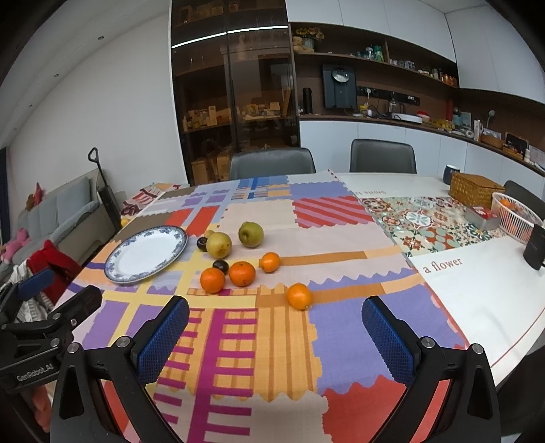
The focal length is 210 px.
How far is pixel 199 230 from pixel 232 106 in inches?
43.23

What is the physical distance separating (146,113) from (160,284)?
1835 millimetres

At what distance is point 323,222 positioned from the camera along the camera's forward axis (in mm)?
476

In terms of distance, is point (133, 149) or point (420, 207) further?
point (133, 149)

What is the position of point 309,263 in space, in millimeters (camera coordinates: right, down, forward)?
(57, 49, 355)

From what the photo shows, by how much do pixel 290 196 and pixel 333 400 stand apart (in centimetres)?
55.1

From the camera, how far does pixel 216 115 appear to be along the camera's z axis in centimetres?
127.8

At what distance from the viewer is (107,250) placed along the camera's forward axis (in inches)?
17.15

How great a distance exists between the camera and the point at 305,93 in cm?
127.3

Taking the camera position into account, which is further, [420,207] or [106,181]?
[106,181]

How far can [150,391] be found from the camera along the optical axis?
163 millimetres

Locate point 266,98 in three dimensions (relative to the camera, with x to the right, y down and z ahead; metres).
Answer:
(-0.069, -0.972, 1.268)

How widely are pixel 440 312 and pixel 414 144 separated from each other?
1473 millimetres

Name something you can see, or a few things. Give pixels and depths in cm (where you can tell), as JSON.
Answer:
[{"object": "dark glass cabinet", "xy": [234, 102]}, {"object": "oranges", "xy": [298, 294], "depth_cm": 26.6}]

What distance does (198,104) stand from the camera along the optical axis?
1250 millimetres

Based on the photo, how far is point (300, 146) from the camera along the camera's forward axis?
4.104ft

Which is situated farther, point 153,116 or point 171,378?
point 153,116

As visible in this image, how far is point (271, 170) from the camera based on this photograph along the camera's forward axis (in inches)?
34.30
